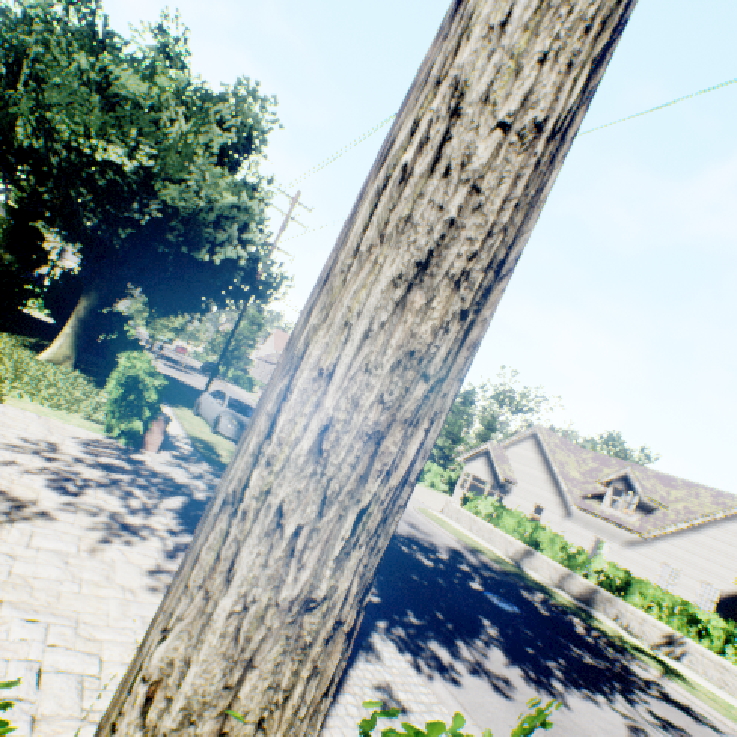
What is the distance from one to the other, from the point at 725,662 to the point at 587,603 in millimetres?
4507

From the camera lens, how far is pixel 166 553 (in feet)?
23.4

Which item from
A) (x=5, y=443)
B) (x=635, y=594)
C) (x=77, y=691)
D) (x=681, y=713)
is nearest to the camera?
(x=77, y=691)

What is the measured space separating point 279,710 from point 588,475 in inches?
1433

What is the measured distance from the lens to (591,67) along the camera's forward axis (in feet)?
4.20

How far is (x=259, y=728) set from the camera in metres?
1.08

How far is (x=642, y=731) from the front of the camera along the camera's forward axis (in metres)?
8.02

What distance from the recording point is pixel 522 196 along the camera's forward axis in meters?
1.23

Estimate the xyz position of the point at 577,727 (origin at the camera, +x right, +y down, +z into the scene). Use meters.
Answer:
(3.24, 5.55, 7.12)

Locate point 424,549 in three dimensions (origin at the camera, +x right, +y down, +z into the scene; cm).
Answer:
(179, 578, 1506)

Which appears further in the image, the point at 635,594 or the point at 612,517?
the point at 612,517

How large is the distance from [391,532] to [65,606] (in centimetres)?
528

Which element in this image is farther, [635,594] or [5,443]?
[635,594]

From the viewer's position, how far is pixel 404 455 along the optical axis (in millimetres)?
1213

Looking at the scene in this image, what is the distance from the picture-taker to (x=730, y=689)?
13211 millimetres

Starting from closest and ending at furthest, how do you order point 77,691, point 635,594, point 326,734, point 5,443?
point 77,691 → point 326,734 → point 5,443 → point 635,594

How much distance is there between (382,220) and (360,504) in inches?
27.0

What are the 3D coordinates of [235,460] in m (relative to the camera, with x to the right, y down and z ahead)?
(-0.35, 0.24, 1.27)

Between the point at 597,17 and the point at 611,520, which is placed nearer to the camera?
the point at 597,17

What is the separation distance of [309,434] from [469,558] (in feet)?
57.5

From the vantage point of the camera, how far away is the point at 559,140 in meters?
1.28

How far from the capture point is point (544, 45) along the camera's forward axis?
118 centimetres

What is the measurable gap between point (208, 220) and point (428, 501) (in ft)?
65.9
